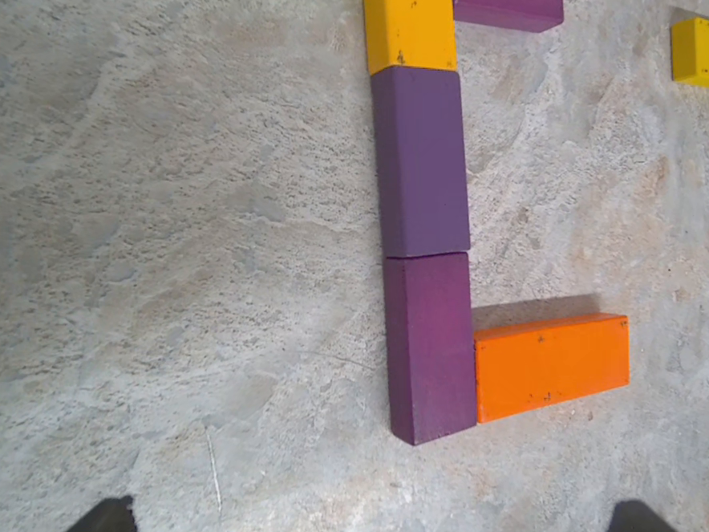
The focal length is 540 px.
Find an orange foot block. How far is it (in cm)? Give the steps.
Pixel: (549, 361)
Edge pixels: (546, 321), (557, 402)
Apparent size = √((557 − 546)² + (402 − 321)²) = 82 px
Real size ≈ 3.0 cm
Distance = focal length × real size / apparent size = 540 × 3.0 / 82 = 19.8 cm
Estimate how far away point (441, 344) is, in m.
0.182
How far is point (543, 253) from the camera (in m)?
0.227
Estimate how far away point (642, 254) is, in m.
0.262
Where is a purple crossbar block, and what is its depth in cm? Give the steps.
Pixel: (421, 154)
Edge pixels: (376, 163), (463, 157)
Apparent size = √((463 − 376)² + (163 − 157)²) = 87 px
Real size ≈ 3.1 cm
Distance = focal length × real size / apparent size = 540 × 3.1 / 87 = 19.2 cm
